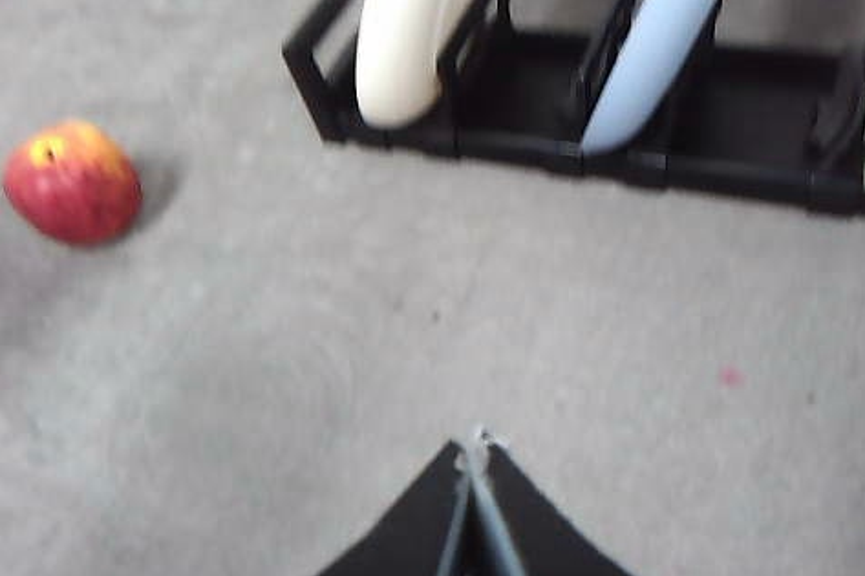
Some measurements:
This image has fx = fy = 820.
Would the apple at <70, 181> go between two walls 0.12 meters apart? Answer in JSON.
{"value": true}
